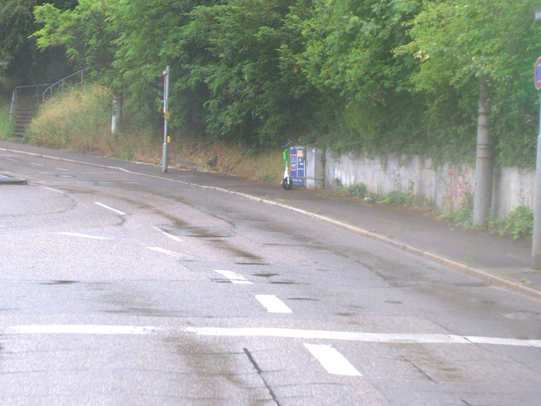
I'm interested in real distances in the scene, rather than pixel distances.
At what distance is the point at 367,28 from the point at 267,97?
32.1 ft

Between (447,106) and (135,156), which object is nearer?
(447,106)

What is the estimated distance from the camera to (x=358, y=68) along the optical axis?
29651 millimetres

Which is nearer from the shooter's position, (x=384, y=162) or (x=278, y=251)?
(x=278, y=251)

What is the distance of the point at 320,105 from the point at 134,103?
1625 centimetres

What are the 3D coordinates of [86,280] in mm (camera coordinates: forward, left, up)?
(16309, 2192, -918)

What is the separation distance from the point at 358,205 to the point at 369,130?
3.92 m

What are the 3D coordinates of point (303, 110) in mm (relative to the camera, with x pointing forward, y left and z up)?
(37152, -891, 2485)

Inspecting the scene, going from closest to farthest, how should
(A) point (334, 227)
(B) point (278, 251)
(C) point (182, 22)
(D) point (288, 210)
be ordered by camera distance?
(B) point (278, 251), (A) point (334, 227), (D) point (288, 210), (C) point (182, 22)

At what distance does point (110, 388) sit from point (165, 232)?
14343mm

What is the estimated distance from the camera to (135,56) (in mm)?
50180

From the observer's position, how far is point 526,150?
78.3 feet

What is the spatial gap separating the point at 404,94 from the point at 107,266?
547 inches

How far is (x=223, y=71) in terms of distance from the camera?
135 feet

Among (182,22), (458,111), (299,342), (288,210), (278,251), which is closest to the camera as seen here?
(299,342)

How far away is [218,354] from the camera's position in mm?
10773

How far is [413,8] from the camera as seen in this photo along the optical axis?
2705cm

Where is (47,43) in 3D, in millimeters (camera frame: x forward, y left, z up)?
(60780, 9915, 7035)

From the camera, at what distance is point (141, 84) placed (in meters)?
49.1

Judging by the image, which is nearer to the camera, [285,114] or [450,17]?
[450,17]

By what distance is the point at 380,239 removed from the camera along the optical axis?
2359cm

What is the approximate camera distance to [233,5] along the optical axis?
41351mm

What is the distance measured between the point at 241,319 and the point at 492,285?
17.7 feet
